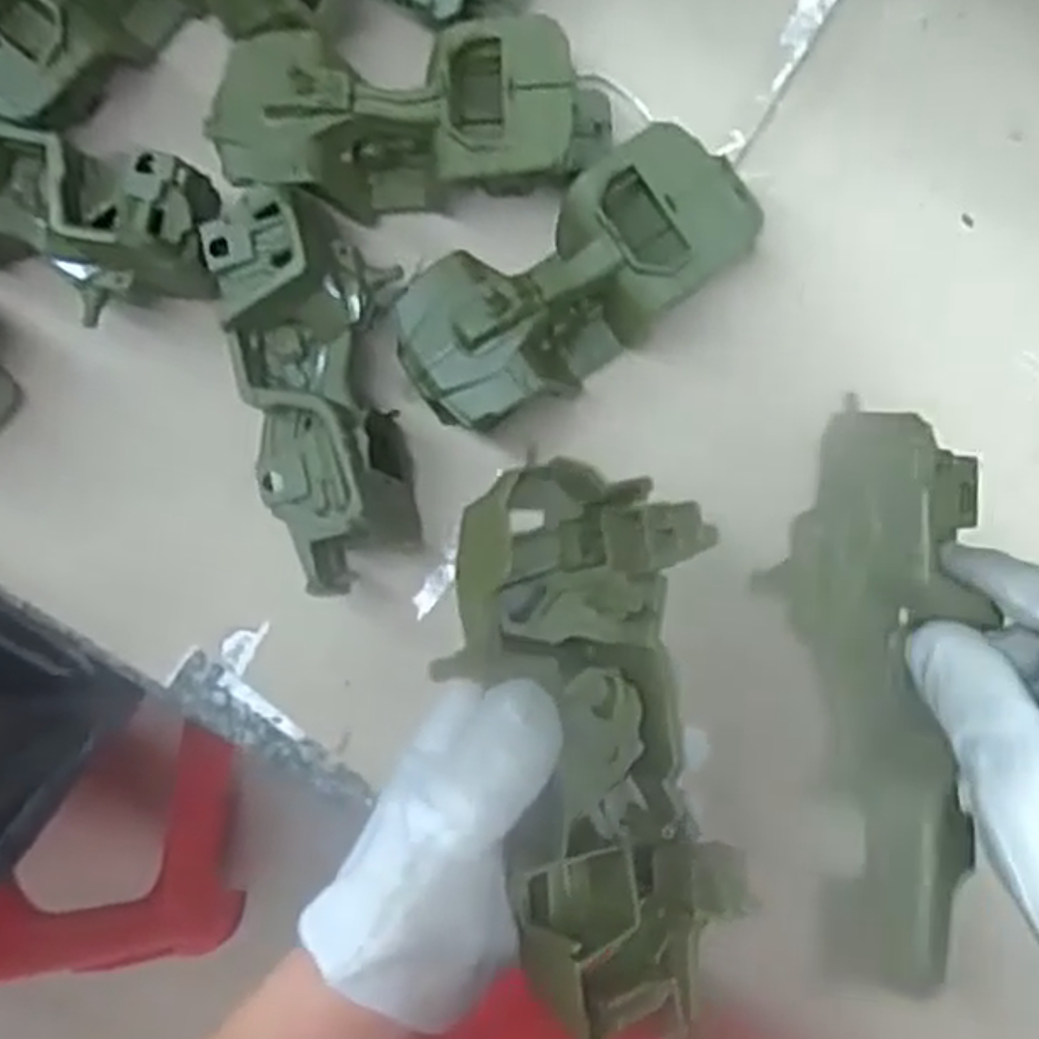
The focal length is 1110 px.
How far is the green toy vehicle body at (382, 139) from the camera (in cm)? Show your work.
Edges: (207, 135), (604, 107)
True span ≈ 19.9 cm
Span in pixels = √((604 - 207)² + (135 - 107)²) = 398 px
Depth = focal length · true span / span in pixels = 1110 · 19.9 / 398 = 55.5 cm
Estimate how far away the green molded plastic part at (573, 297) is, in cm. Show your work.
Edges: (412, 386), (741, 178)
True span ≈ 19.1 cm
Span in pixels = √((741 - 412)² + (386 - 178)²) = 389 px
Depth = focal length · true span / span in pixels = 1110 · 19.1 / 389 = 54.5 cm
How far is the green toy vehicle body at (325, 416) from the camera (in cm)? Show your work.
Edges: (245, 189), (343, 592)
True span ≈ 19.9 cm
Span in pixels = √((343 - 245)² + (592 - 189)²) = 415 px
Depth = focal length · true span / span in pixels = 1110 · 19.9 / 415 = 53.2 cm
